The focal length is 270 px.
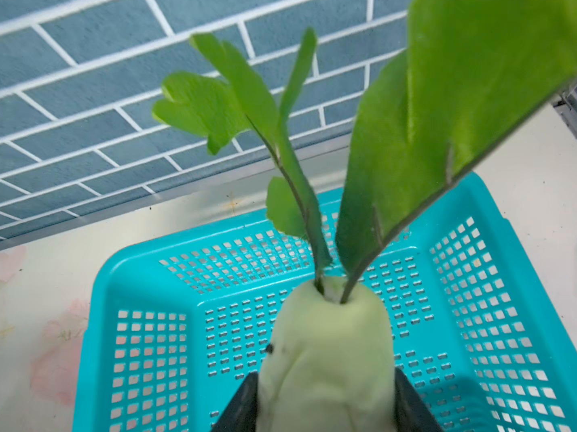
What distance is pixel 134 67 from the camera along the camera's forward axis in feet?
0.955

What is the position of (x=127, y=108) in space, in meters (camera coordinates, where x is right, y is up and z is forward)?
(-0.172, 0.109, 0.326)

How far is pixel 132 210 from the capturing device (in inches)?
17.51

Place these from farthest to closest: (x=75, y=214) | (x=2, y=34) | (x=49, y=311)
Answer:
(x=75, y=214) > (x=49, y=311) > (x=2, y=34)

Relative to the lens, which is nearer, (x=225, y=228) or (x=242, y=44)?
(x=225, y=228)

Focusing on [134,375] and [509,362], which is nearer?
[509,362]

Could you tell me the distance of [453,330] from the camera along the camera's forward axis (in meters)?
0.255

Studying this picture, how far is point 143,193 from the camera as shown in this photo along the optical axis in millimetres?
452

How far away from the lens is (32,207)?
1.427 feet

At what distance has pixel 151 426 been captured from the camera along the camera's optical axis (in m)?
0.247

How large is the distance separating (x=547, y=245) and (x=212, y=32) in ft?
1.344

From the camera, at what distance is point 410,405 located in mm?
69

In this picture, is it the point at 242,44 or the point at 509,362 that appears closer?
the point at 509,362

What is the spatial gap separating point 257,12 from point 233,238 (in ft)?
0.645

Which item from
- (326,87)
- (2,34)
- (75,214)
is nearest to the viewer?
(2,34)

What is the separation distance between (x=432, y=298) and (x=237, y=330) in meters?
0.216

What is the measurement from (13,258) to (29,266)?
1.29 inches

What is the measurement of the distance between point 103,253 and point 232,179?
0.654 ft

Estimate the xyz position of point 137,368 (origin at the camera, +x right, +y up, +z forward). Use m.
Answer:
(-0.135, -0.130, 0.259)

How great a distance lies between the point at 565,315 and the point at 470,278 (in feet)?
0.411

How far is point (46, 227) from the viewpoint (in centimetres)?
47.4

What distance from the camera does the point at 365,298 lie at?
7.8cm

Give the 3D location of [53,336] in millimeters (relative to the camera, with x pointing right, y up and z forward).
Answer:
(-292, -143, 375)
